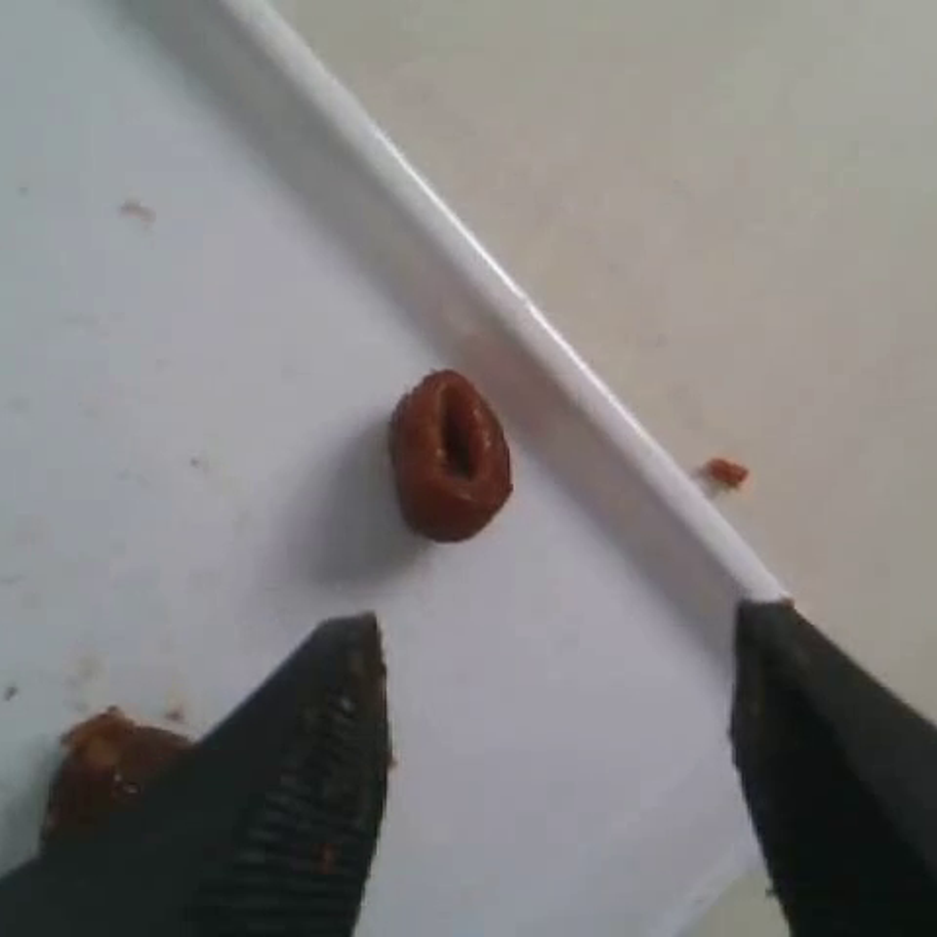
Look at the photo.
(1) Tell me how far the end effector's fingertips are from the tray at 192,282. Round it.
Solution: About 0.11 m.
